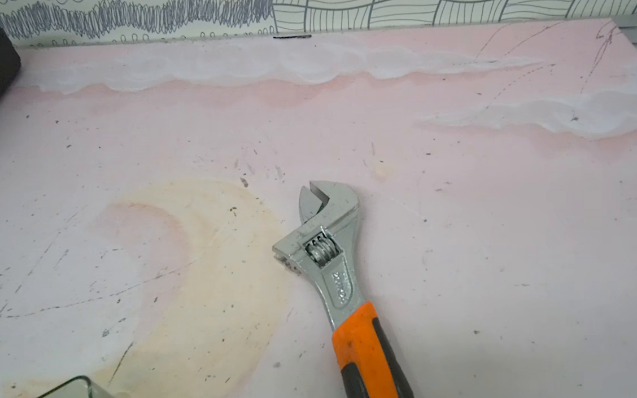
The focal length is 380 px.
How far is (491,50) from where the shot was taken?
0.324 m

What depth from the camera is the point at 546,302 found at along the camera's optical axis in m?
0.176

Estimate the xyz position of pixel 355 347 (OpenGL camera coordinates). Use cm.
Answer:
(1.7, -6.0, -16.0)

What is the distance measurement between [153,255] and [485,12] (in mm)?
374

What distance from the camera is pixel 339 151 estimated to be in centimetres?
26.5

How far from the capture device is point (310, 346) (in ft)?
0.582

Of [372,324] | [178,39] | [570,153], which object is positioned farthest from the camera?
[178,39]

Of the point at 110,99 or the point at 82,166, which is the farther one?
the point at 110,99

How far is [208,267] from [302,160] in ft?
0.302

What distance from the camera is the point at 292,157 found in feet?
0.872

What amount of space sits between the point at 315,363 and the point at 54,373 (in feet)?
0.409

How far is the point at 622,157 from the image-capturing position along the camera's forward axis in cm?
23.0

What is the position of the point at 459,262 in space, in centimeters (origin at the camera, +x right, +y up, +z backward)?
(7.6, -3.2, -19.6)

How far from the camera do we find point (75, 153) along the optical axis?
29.5cm

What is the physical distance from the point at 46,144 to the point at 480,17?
40.6 centimetres

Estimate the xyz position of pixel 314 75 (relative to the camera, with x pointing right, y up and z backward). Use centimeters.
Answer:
(-0.2, 9.8, -33.0)

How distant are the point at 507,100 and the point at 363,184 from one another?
134 mm

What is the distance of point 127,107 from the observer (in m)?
0.329

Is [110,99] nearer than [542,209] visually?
No

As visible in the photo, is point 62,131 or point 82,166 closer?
point 82,166

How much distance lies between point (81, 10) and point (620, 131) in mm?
508

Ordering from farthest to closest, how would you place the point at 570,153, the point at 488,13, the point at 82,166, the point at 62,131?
1. the point at 488,13
2. the point at 62,131
3. the point at 82,166
4. the point at 570,153

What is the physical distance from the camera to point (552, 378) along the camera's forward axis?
0.154 meters
